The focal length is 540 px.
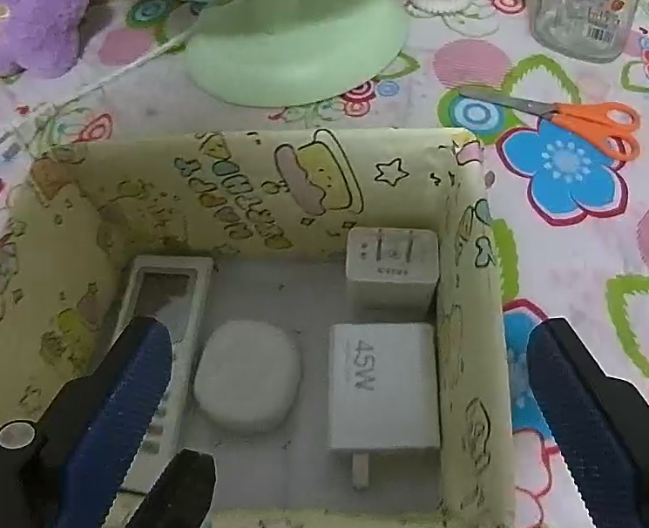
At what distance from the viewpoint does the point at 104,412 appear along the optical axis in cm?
8.8

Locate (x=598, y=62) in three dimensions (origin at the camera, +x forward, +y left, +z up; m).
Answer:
(0.341, -0.205, 0.144)

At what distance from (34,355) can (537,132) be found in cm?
31.0

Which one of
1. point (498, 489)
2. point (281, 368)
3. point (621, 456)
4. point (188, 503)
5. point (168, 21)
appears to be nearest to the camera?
point (621, 456)

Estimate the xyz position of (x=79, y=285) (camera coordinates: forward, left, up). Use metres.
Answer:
(0.248, 0.121, -0.014)

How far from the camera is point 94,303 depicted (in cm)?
26.0

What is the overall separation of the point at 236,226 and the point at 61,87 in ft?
0.889

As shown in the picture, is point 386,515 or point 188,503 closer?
point 188,503

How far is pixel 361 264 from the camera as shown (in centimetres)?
22.8

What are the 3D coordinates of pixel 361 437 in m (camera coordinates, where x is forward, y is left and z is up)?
(0.208, -0.014, -0.070)

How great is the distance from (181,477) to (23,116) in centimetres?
40.0

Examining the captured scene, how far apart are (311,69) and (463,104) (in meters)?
0.106

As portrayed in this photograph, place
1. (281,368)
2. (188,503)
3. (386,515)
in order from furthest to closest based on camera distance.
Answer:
(281,368) → (386,515) → (188,503)

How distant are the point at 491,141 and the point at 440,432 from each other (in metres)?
0.189

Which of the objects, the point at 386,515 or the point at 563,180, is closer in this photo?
the point at 386,515

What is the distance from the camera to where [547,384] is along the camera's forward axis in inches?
4.11

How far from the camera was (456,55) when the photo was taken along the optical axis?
0.360 meters

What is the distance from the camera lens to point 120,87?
0.390m

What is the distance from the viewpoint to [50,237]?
0.226 metres

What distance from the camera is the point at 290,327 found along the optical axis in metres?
0.267

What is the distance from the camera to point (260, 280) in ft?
0.914

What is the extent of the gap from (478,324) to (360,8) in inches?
11.50

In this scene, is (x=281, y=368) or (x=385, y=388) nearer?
(x=385, y=388)
